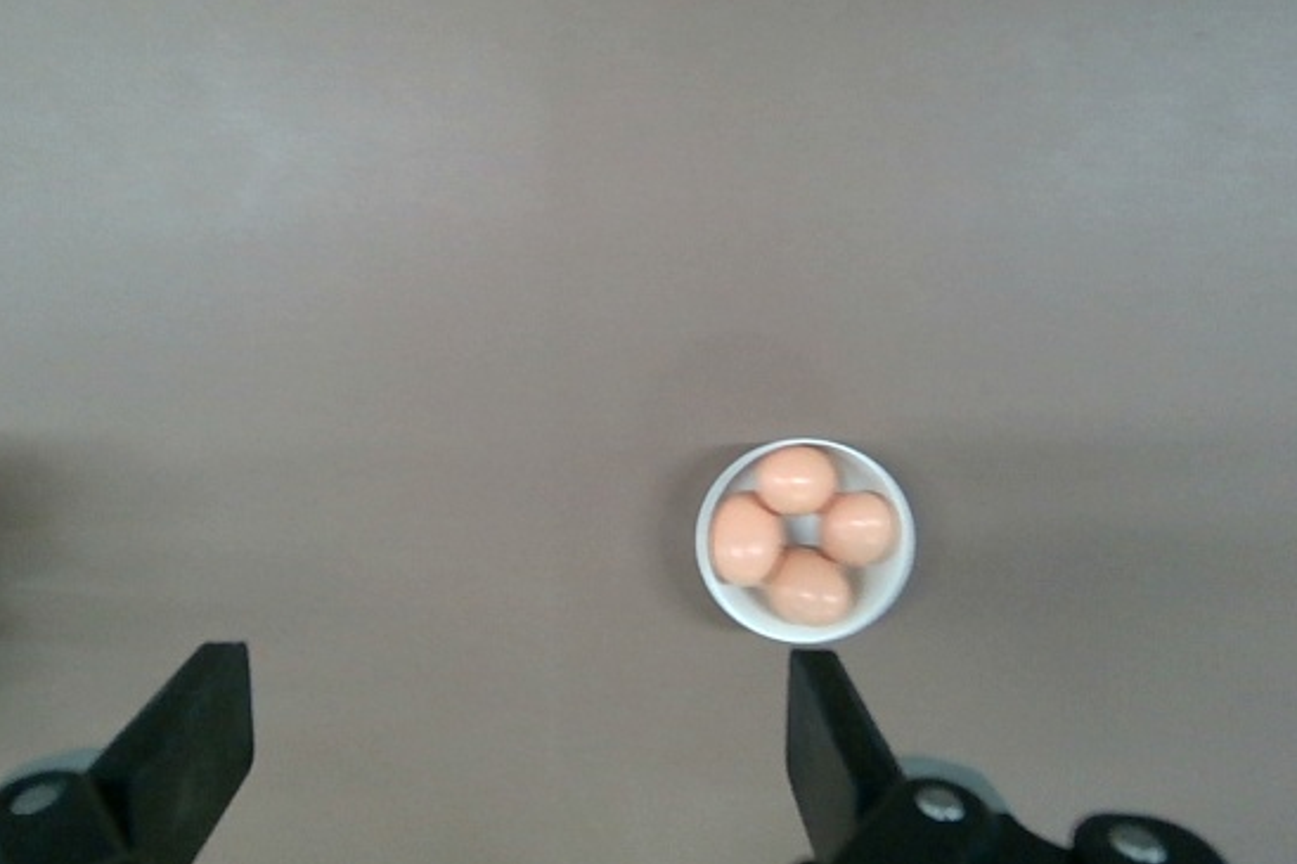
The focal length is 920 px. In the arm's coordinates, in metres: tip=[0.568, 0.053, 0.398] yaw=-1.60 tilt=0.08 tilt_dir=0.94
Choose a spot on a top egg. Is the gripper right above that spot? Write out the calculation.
Top egg: at (796, 474)
Where the gripper would land: (608, 386)
Offset right in the image ≈ 0.107 m
Offset up in the image ≈ -0.046 m
Image right, in the arm's axes = (cos(yaw), sin(yaw)) = (cos(-1.60), sin(-1.60)) = (-0.029, -1.000)
Image up, in the arm's axes = (-sin(yaw), cos(yaw)) = (1.000, -0.029)
Move = offset right × image right + offset up × image up = 0.107 × (-0.029, -1.000) + (-0.046) × (1.000, -0.029) = (-0.049, -0.106) m
Target = tip + move = (0.568, 0.053) + (-0.049, -0.106) = (0.519, -0.053) m
Length of the move = √((-0.049)² + (-0.106)²) = 0.117 m
Lined up (within 0.02 m)? 0.117 ≥ 0.02, so no
